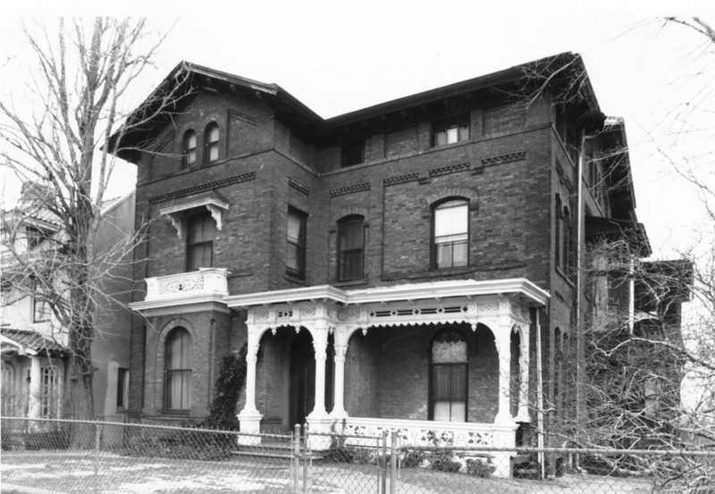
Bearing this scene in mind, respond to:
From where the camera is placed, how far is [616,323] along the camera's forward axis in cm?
1627

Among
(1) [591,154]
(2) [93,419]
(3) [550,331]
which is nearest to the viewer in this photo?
(3) [550,331]

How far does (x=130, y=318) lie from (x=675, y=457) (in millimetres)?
18876

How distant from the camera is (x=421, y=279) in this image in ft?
59.4

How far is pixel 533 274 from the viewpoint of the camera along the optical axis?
1655 cm

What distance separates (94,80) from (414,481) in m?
14.0

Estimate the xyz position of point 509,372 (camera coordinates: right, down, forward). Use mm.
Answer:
(3448, 2852, 15570)

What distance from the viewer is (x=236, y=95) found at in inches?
782

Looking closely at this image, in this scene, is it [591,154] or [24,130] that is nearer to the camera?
[24,130]

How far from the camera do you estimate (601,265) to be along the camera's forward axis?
1881cm

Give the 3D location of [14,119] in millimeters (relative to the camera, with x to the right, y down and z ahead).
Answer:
(-9044, -3372, 18156)

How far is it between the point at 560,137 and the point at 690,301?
750 centimetres

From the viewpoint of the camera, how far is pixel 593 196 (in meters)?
22.6

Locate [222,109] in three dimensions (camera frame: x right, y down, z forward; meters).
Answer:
(-3.99, -4.06, 20.28)

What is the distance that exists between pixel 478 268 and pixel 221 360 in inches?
288

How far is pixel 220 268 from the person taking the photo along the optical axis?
19.1 m

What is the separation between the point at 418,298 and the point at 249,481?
19.4ft

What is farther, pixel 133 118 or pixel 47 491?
pixel 133 118

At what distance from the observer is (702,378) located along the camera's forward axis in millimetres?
7336

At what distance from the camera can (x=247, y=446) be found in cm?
1591

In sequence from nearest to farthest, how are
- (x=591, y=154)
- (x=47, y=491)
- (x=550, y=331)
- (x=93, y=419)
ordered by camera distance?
(x=47, y=491) → (x=550, y=331) → (x=93, y=419) → (x=591, y=154)

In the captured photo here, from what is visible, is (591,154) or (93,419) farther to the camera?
(591,154)

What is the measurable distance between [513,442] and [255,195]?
9408 millimetres
